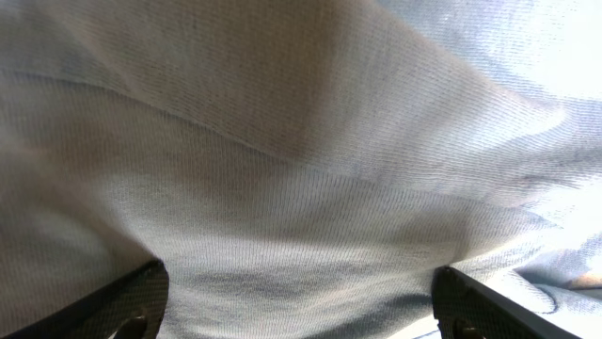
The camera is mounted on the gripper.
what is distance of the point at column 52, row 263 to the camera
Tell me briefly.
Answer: Around 8.3 cm.
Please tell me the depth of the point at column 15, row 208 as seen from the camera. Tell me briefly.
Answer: I'd estimate 7.6 cm.
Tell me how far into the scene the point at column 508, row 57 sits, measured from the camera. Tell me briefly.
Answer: The depth is 7.5 cm.
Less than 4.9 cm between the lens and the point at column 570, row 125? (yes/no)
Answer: No.
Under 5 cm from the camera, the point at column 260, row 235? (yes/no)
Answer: No.
